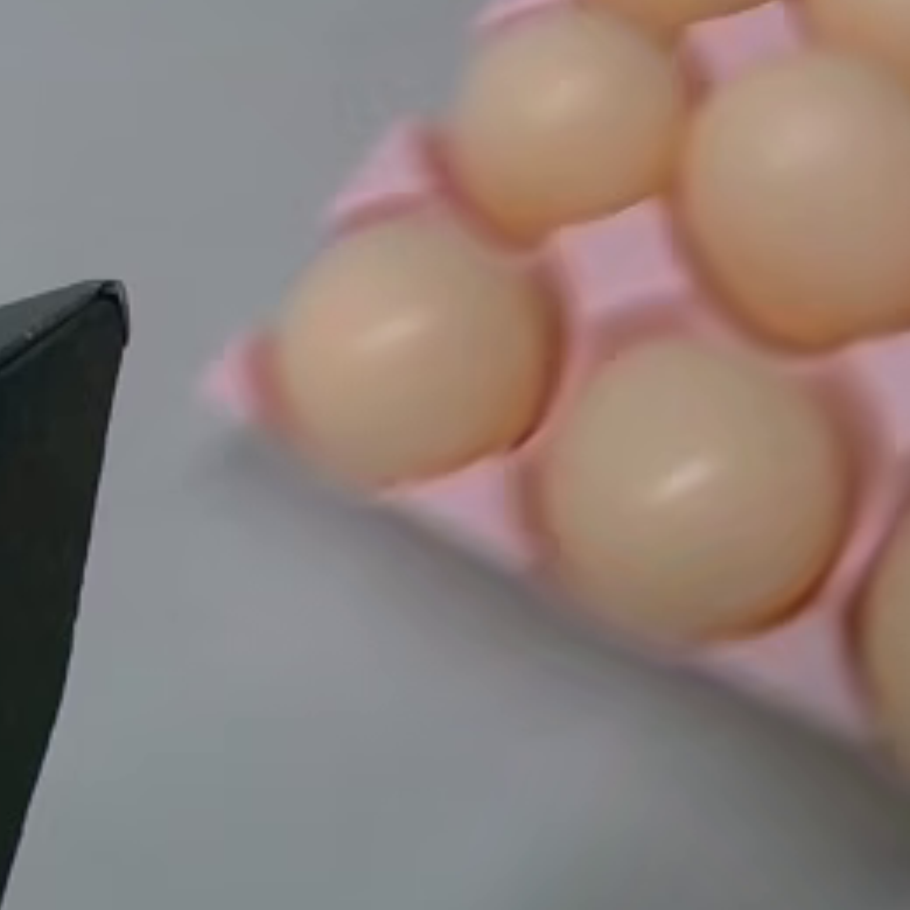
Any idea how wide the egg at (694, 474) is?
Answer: 4 centimeters
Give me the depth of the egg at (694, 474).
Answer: 16 centimeters
